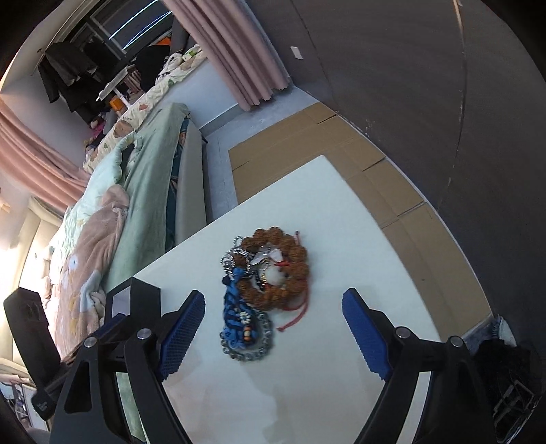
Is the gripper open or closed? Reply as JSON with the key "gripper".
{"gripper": "open"}
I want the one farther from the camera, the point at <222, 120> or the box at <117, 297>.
point at <222, 120>
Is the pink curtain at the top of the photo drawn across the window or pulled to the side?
pulled to the side
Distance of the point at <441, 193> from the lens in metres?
0.493
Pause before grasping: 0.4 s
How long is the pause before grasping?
0.4 s
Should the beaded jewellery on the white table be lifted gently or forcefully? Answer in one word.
gently
